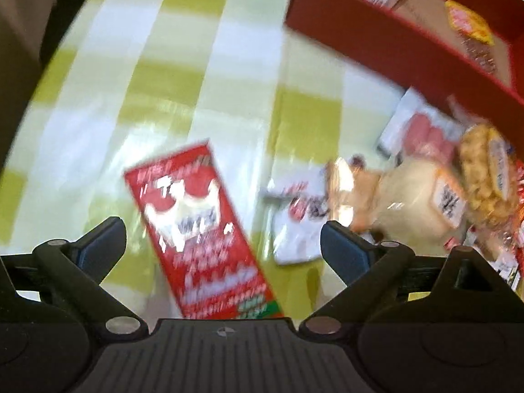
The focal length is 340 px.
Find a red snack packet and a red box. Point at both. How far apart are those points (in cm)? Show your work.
Red snack packet: at (212, 271), depth ≈ 19.7 cm
Red box: at (391, 45), depth ≈ 22.6 cm
Gap across the image ≈ 20.2 cm
Depth gap = 22.6 - 19.7 = 2.9 cm
Total distance = √(gap across the image² + depth gap²) = √(20.2² + 2.9²) = 20.4 cm
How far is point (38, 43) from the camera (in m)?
0.373
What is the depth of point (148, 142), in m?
0.231
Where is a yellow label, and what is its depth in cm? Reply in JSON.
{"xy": [465, 20], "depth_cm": 29.7}
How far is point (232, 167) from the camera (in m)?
0.230
